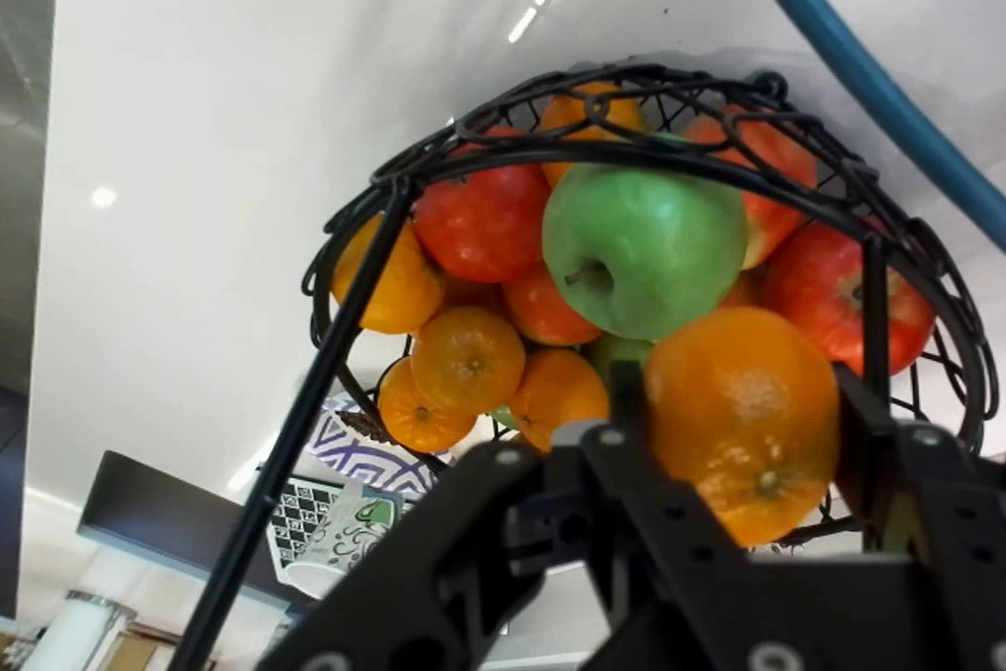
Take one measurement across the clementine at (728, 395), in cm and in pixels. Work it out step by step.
Physical size ≈ 4.8 cm
Edges: (670, 336), (825, 493)
Size in pixels = √((825 − 670)² + (493 − 336)²) = 221 px
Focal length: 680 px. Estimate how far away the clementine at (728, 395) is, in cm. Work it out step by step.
Distance = focal length × physical size ÷ size in pixels = 680 × 4.8 ÷ 221 = 14.8 cm
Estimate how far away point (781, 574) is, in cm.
9.4
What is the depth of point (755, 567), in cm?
8.6
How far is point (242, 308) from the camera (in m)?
0.52
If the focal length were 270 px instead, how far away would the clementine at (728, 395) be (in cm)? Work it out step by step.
Distance = focal length × physical size ÷ size in pixels = 270 × 4.8 ÷ 221 = 5.9 cm
